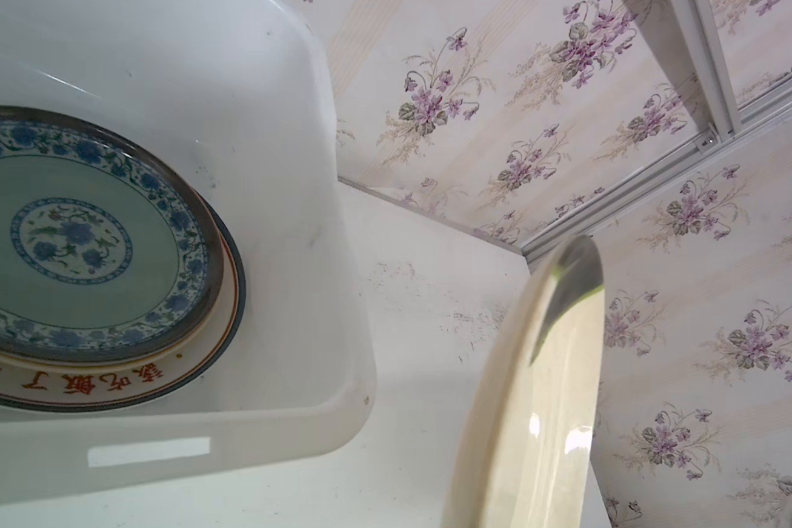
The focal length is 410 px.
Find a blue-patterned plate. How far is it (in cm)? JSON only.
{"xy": [45, 240], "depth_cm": 23.2}
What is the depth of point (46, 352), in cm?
20.8
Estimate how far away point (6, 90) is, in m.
0.276
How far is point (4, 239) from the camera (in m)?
0.219
